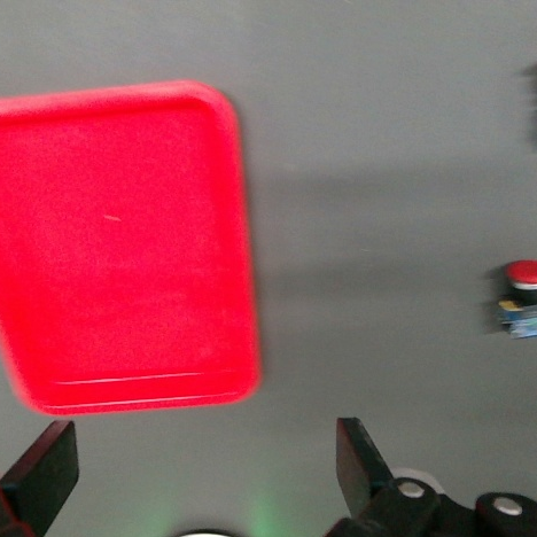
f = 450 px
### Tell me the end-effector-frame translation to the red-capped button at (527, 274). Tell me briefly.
30.2 cm right, 4.3 cm up and 28.5 cm forward.

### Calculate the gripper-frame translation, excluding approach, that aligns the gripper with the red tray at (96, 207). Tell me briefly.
It needs 12.7 cm left and 11.0 cm up.

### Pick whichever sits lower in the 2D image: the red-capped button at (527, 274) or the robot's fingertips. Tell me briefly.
The robot's fingertips are lower in the 2D image.

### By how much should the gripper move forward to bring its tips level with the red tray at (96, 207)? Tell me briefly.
About 28.0 cm along the axis.

